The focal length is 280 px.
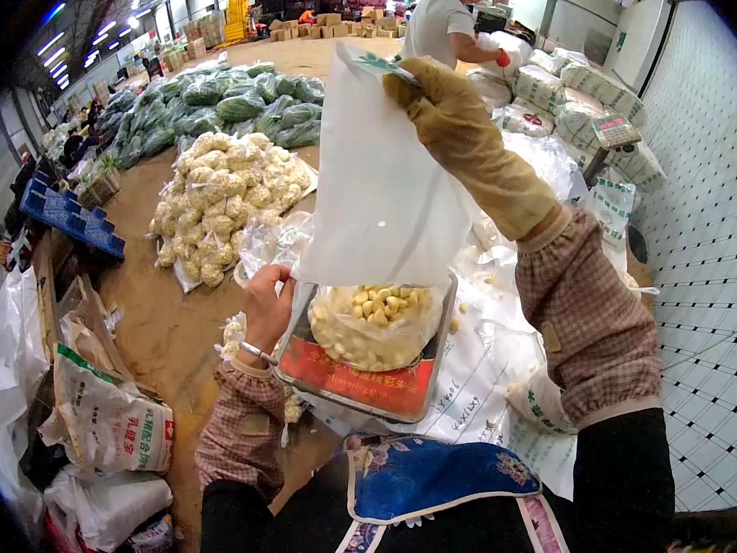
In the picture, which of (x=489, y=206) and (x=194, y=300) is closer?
(x=489, y=206)

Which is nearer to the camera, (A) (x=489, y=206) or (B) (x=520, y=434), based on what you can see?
(A) (x=489, y=206)

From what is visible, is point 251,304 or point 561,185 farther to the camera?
point 561,185

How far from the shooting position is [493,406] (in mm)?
534

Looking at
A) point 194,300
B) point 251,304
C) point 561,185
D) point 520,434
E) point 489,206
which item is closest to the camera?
point 489,206

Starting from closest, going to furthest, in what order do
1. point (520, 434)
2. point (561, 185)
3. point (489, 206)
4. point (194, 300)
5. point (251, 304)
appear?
point (489, 206) < point (251, 304) < point (520, 434) < point (561, 185) < point (194, 300)

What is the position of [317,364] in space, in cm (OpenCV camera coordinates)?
(-9.4, 15.7, 49.1)

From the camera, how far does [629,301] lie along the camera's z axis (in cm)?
15.8

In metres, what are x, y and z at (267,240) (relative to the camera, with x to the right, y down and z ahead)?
(-0.408, -0.148, 1.096)

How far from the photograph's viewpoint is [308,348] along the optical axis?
509 millimetres

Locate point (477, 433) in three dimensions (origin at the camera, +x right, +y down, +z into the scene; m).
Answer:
(0.224, 0.325, 0.493)

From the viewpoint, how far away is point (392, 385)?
1.563 feet

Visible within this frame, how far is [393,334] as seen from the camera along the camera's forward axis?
458 millimetres

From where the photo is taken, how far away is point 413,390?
1.537 feet

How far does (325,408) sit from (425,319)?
33.52 inches

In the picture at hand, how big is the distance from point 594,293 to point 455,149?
151 mm

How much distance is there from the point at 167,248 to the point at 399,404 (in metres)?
1.877

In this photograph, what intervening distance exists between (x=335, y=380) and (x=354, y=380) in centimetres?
3.4

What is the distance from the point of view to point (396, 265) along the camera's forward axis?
1.149 feet

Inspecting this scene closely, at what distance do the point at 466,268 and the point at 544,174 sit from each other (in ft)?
1.518

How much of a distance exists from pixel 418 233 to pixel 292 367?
33.6cm

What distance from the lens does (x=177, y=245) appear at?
4.699 ft

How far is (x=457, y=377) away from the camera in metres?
0.564
